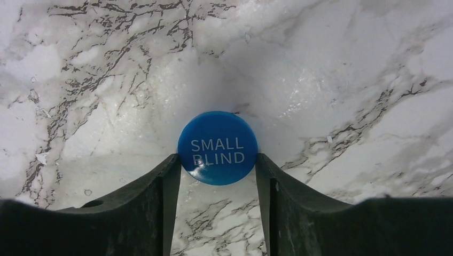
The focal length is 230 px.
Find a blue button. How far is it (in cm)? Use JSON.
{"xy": [217, 144], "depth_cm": 14.1}
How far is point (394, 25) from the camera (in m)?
0.12
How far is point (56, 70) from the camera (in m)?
0.13
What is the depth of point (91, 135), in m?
0.15
